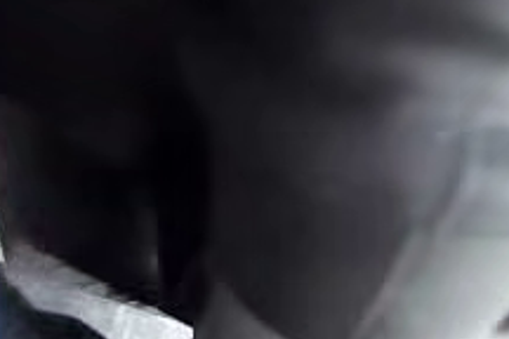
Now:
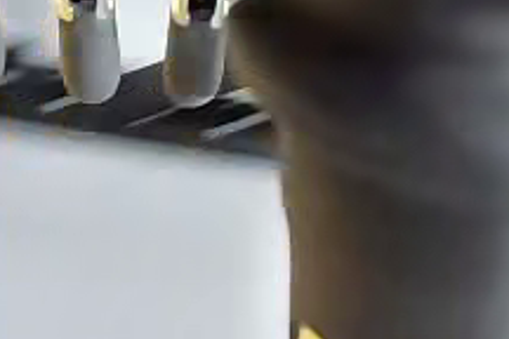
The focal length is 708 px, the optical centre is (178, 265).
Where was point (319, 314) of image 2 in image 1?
on the gripper
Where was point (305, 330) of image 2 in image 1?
on the gripper
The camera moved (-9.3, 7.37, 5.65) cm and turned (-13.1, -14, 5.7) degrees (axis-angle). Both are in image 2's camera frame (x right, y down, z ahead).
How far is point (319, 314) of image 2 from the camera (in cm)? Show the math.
Same point in image 1: it moves with the camera, so can't triangulate
Estimated depth ≈ 8.4 cm
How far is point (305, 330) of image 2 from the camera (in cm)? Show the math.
Same point in image 1: it moves with the camera, so can't triangulate
Estimated depth ≈ 8.8 cm
